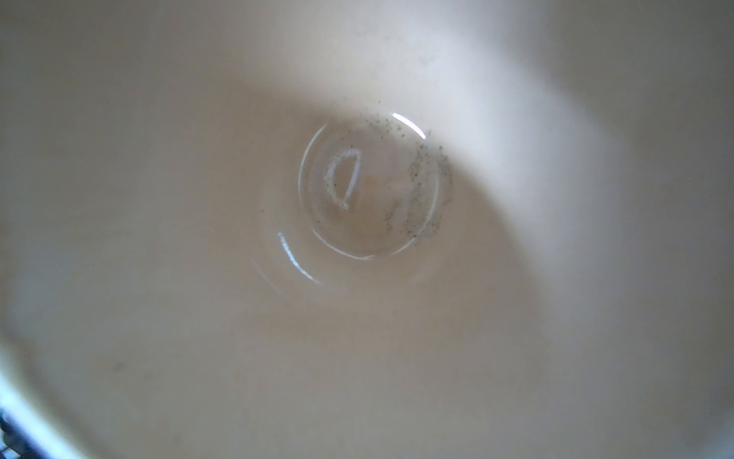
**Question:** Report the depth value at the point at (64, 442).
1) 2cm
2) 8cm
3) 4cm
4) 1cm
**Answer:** 3)

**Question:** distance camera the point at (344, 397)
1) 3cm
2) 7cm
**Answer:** 2)

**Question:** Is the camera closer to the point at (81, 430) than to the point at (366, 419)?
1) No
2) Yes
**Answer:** 2)

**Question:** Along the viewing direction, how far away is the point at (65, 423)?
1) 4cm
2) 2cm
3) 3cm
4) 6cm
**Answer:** 1)

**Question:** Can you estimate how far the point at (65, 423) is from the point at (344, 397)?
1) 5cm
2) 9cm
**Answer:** 1)

